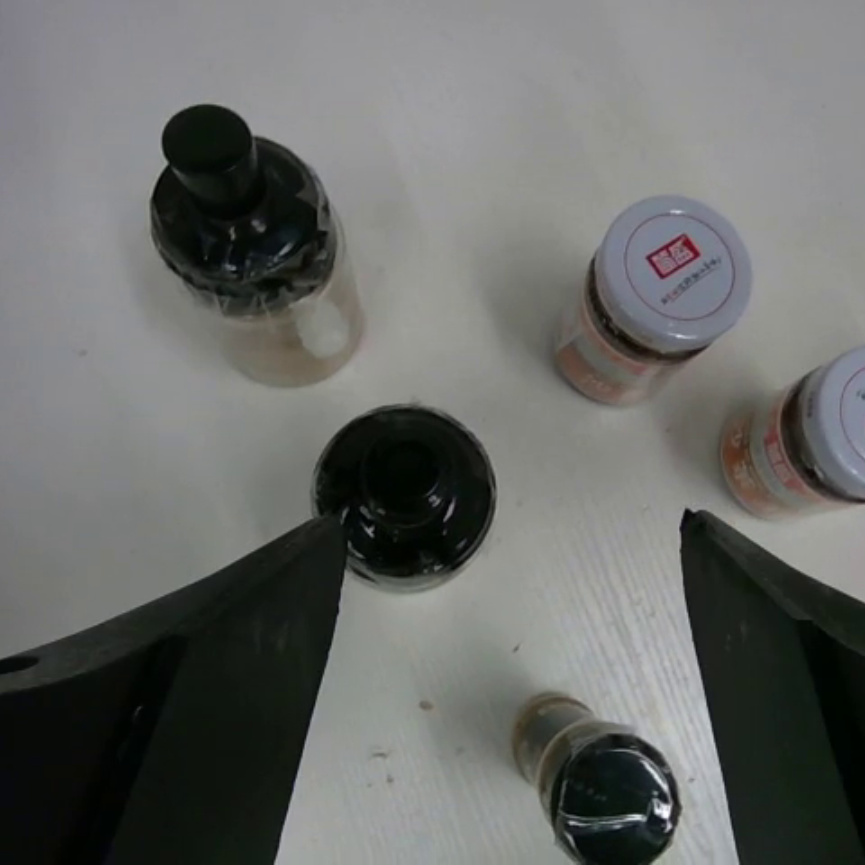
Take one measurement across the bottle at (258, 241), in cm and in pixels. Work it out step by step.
True size ≈ 5.5 cm
Endpoints: (188, 287), (327, 196)
Size in the image = √((327 − 188)² + (287 − 196)²) = 166 px
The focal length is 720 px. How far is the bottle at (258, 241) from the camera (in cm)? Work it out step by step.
Distance from the camera = focal length × true size ÷ size in the image = 720 × 5.5 ÷ 166 = 23.9 cm
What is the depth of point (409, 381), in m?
0.340
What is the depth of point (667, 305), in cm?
26.8
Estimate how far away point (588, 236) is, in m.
0.373
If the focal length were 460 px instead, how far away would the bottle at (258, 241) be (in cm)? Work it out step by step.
Distance from the camera = focal length × true size ÷ size in the image = 460 × 5.5 ÷ 166 = 15.2 cm
